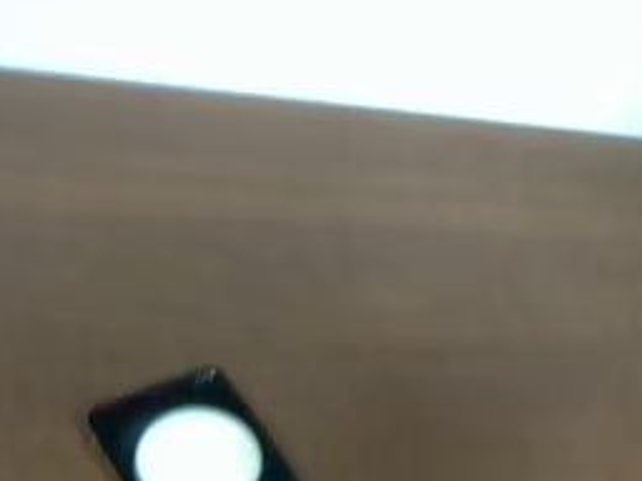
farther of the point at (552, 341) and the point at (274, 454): The point at (552, 341).
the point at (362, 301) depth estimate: 19.5 inches.
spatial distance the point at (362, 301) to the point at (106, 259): 5.8 inches.
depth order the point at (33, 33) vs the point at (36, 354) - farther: The point at (33, 33).
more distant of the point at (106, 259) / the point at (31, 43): The point at (31, 43).
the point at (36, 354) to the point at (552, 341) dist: 11.7 inches.
